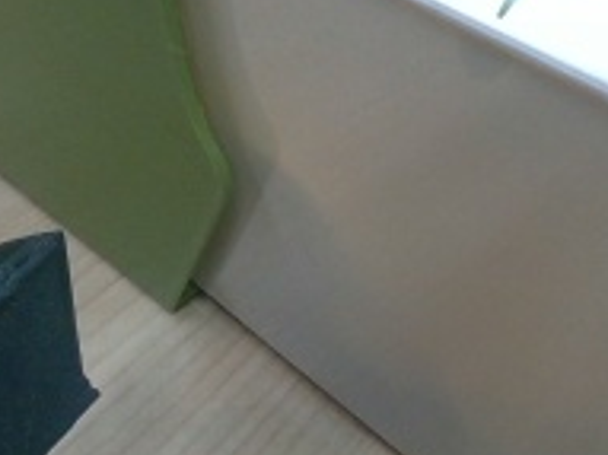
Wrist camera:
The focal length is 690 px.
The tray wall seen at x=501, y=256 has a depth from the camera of 8.3 centimetres.
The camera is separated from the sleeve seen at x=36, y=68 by 15.7 centimetres.
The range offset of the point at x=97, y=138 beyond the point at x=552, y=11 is 3.1 centimetres.
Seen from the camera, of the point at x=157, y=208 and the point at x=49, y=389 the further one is the point at x=157, y=208.
